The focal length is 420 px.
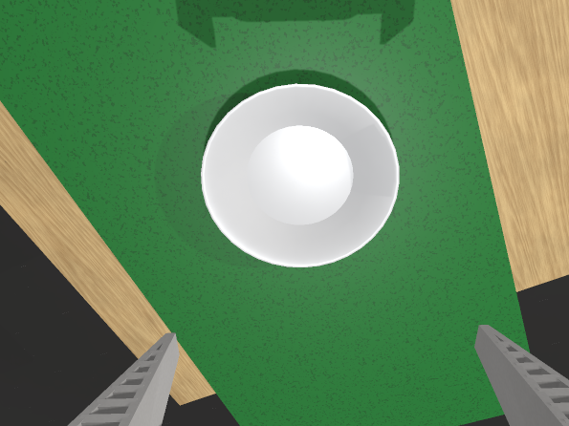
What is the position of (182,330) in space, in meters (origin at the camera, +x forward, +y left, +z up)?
(0.445, 0.109, -0.125)

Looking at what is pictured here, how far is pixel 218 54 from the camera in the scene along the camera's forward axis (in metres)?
0.318

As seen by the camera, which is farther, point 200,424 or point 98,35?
point 200,424

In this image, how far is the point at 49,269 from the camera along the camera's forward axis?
1.247 m

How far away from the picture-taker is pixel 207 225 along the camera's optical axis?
386 millimetres

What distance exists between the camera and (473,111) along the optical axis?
330 mm

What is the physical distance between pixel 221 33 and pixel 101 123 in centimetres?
12.4

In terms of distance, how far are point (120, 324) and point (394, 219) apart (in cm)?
30.4

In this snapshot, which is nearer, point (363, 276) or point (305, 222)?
point (305, 222)

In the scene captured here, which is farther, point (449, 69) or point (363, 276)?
point (363, 276)

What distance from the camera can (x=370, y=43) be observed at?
31.0 centimetres

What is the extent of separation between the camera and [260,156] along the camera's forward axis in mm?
349

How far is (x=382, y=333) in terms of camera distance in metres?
0.439

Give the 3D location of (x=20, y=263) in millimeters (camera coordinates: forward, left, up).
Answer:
(1239, 777, -148)

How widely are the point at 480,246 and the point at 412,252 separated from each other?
2.48 inches

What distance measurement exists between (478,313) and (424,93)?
23.8 centimetres

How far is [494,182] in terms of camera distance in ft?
1.173
